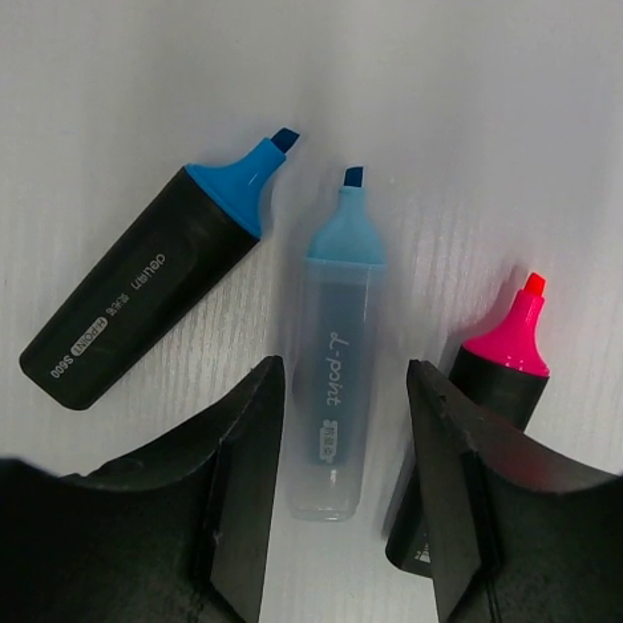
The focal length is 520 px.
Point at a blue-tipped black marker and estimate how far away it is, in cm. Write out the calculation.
Position in the image: (194, 231)
Opposite edges: (50, 394), (286, 129)
Size in the image = sqrt((286 - 50)**2 + (394 - 129)**2) = 355 px
True size ~ 9.7 cm
Distance from the camera = focal length * true size / size in the image = 520 * 9.7 / 355 = 14.2 cm
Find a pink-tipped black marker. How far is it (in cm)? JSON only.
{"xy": [498, 369], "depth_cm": 14.5}
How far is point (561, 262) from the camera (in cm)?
15.5
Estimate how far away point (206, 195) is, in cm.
13.2
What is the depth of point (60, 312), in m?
0.139
